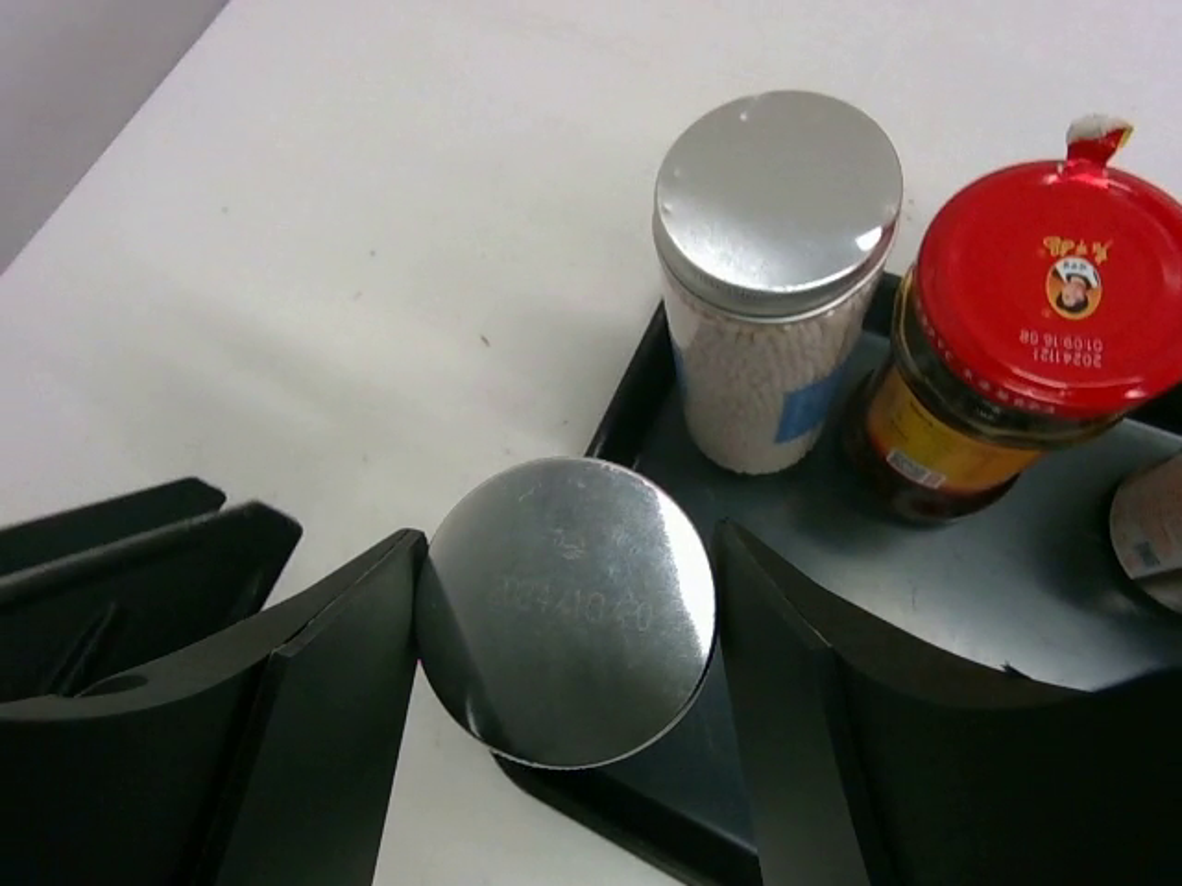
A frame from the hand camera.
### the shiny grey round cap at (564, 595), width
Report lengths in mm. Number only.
56

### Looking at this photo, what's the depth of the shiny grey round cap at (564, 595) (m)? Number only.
0.135

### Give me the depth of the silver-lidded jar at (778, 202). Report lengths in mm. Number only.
167

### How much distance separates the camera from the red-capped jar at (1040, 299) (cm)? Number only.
16.5

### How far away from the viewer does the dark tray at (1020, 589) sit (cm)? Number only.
27.1

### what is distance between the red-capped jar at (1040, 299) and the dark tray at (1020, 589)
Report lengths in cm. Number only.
14.9

